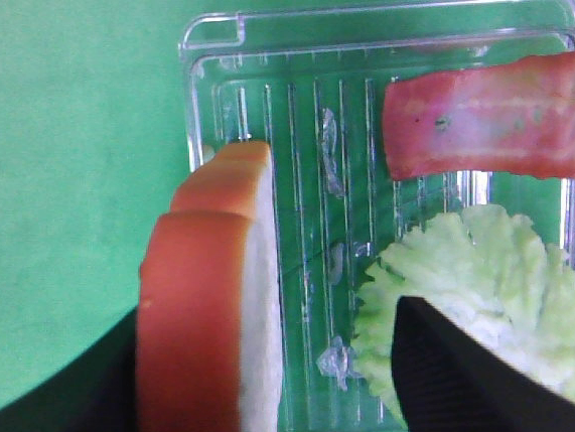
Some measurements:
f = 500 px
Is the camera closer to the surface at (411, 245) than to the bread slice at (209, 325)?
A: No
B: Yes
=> A: No
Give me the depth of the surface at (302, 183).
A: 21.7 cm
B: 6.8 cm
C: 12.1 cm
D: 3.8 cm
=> A: 21.7 cm
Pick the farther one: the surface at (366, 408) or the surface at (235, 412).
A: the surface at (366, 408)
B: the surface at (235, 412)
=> A: the surface at (366, 408)
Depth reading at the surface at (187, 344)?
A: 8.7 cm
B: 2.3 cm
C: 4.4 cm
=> A: 8.7 cm
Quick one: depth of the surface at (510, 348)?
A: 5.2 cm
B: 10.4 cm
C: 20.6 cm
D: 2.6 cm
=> C: 20.6 cm
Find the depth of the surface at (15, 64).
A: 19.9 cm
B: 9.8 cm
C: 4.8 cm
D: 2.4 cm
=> A: 19.9 cm
